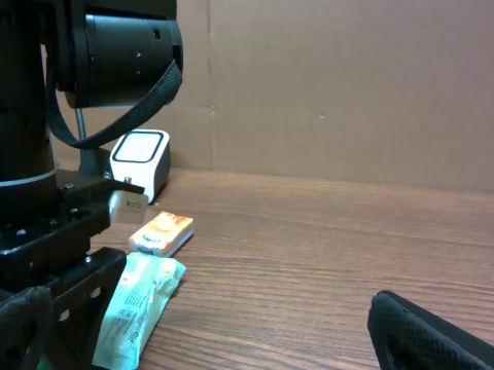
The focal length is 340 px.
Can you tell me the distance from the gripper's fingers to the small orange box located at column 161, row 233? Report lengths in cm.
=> approx. 32.1cm
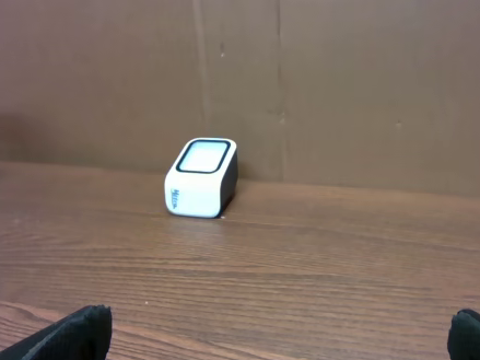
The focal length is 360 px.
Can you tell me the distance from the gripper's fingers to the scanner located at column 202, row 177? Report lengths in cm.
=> approx. 44.8cm
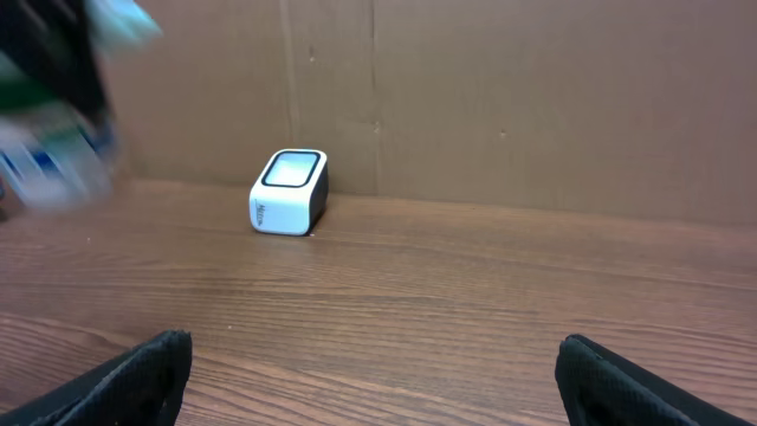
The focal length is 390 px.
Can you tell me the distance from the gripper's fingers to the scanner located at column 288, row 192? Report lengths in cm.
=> approx. 44.8cm
